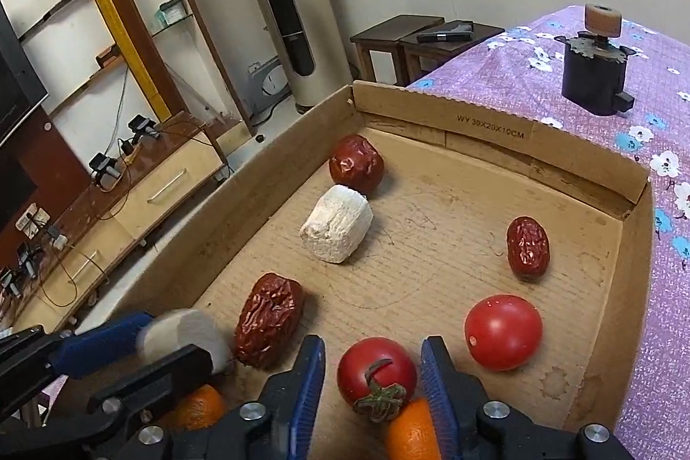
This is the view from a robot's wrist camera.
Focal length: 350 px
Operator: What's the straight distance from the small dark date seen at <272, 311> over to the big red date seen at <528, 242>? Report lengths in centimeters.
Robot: 11.7 centimeters
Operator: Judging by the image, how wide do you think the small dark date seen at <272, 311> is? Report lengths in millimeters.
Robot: 24 millimeters
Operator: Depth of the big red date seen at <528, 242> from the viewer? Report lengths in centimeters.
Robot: 14.6 centimeters
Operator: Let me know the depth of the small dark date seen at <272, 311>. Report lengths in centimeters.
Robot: 14.1 centimeters
